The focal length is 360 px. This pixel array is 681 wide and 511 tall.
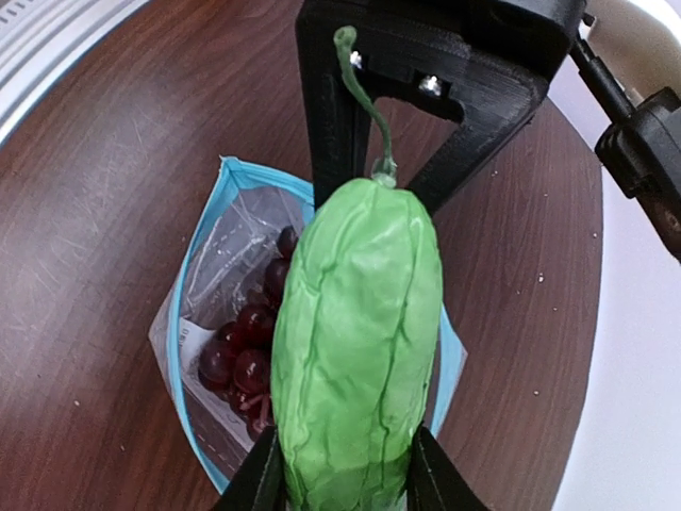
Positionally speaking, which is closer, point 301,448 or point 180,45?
point 301,448

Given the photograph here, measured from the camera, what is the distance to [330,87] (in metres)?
0.088

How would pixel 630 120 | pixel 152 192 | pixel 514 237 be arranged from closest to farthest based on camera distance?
1. pixel 630 120
2. pixel 152 192
3. pixel 514 237

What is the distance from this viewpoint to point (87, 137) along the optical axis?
207mm

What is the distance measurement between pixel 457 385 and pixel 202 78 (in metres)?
0.351

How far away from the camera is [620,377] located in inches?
15.73

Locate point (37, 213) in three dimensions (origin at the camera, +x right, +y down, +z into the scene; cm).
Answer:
(-21.0, -2.7, 18.3)

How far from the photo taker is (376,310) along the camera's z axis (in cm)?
7.1

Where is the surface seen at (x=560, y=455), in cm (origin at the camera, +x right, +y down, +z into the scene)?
(28.6, 26.9, 37.0)

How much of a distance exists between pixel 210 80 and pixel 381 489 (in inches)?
11.74

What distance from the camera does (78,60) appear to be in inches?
8.21

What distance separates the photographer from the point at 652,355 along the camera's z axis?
14.65 inches

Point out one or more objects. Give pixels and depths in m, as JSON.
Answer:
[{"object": "green vegetable", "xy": [356, 352], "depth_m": 0.072}]

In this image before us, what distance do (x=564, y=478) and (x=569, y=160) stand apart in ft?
1.642

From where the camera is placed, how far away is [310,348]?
7.4 centimetres

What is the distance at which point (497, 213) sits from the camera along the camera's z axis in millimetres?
385

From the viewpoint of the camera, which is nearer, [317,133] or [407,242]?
[407,242]

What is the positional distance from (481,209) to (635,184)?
306mm
